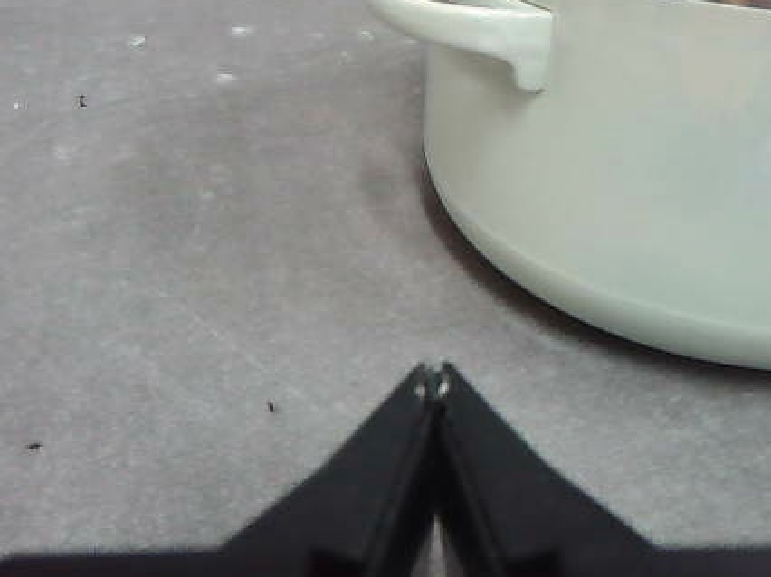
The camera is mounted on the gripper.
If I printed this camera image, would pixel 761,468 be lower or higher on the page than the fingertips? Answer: lower
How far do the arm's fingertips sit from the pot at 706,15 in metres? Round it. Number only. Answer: 0.12
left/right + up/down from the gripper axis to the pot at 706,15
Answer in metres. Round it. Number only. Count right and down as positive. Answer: [0.07, -0.05]
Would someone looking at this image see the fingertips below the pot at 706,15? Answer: yes
